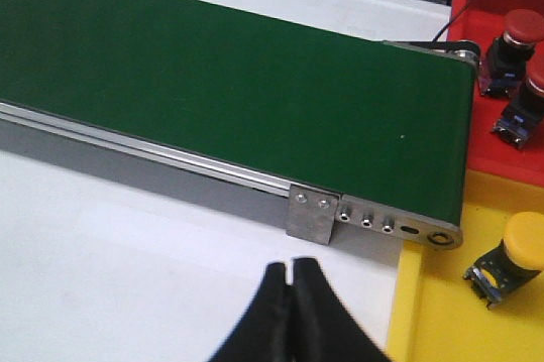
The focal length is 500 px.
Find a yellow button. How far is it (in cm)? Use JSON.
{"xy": [536, 245], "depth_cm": 29.6}
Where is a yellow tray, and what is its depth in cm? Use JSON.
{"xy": [534, 356], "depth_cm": 33.4}
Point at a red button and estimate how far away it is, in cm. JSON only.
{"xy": [527, 26], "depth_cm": 40.9}
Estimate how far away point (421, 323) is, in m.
0.344
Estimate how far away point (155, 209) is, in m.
0.386
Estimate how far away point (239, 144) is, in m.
0.338
